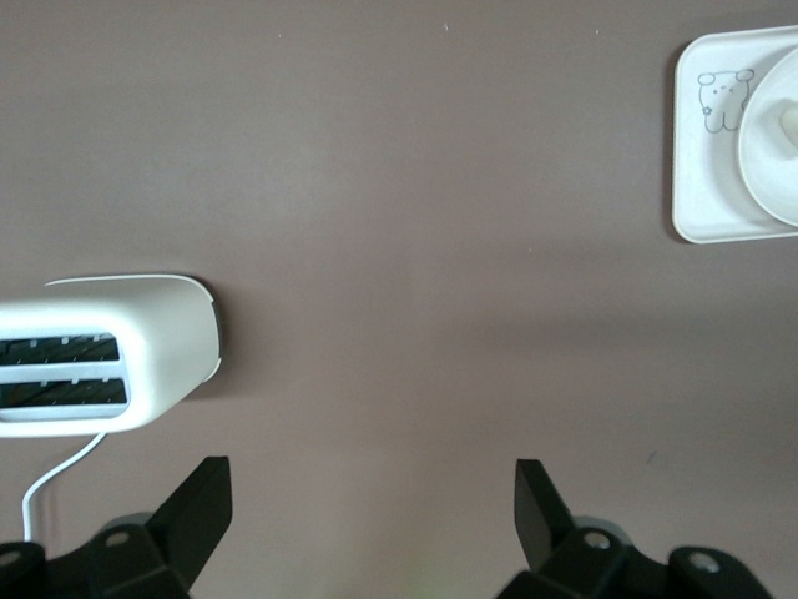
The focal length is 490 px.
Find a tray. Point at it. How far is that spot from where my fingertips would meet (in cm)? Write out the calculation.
Where the fingertips would meet: at (372, 487), depth ≈ 16.4 cm
Tray: at (705, 187), depth ≈ 54.8 cm
Ahead = object depth − fingertip depth = 54.8 − 16.4 = 38.4 cm
Right of the fingertips ≈ 35.6 cm
Down from the fingertips ≈ -19.6 cm
Distance = √(ahead² + right² + down²) = √(38.4² + 35.6² + (-19.6)²) = 55.9 cm
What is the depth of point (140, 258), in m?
0.575
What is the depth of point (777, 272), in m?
0.567
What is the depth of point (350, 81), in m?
0.533
